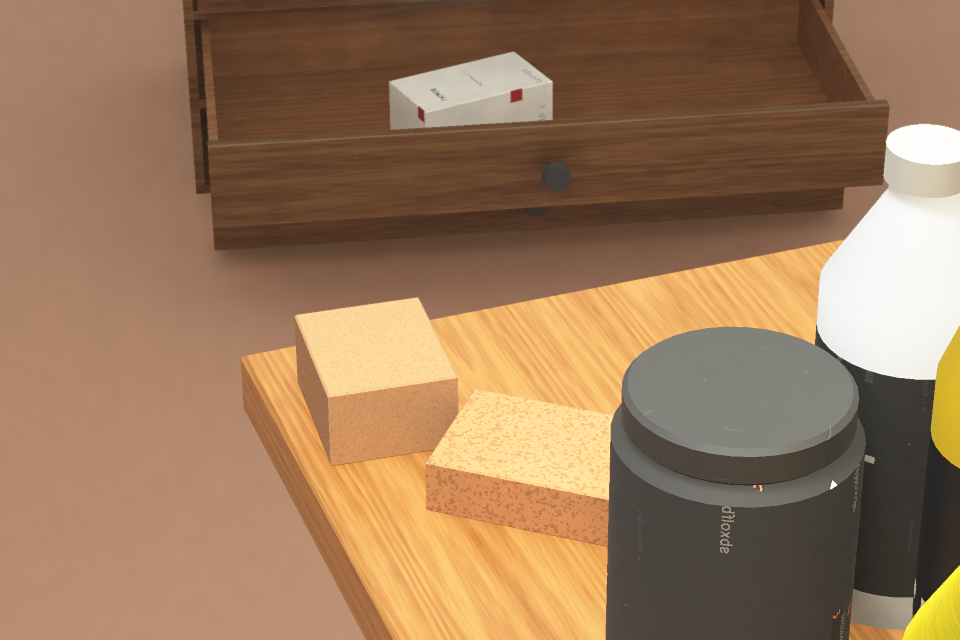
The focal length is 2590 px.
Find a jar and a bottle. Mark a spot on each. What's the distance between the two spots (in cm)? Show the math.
Jar: at (734, 491), depth ≈ 86.9 cm
Bottle: at (896, 351), depth ≈ 90.3 cm
Gap across the image ≈ 7.6 cm
Depth gap = 90.3 − 86.9 = 3.4 cm
Total distance = √(gap across the image² + depth gap²) = √(7.6² + 3.4²) = 8.3 cm
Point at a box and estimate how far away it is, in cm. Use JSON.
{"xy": [375, 380], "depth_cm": 104.8}
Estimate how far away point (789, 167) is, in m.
2.42
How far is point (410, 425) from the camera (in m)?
1.06
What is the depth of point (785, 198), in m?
2.59
